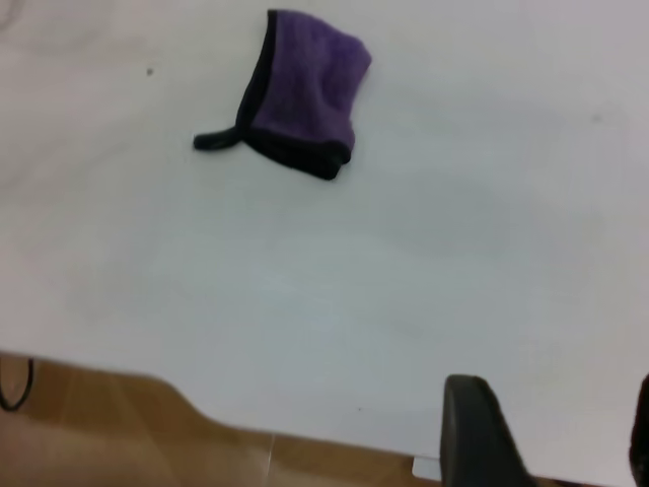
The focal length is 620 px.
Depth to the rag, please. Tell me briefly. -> Looks like 50.0 centimetres.
